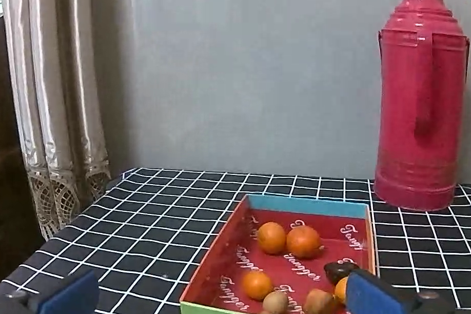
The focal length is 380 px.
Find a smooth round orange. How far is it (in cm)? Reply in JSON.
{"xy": [272, 233], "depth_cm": 46.3}
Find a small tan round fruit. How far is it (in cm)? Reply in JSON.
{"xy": [277, 302], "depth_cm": 35.6}
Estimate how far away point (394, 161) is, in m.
0.569
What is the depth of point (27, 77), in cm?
66.9
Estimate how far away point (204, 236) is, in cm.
53.0
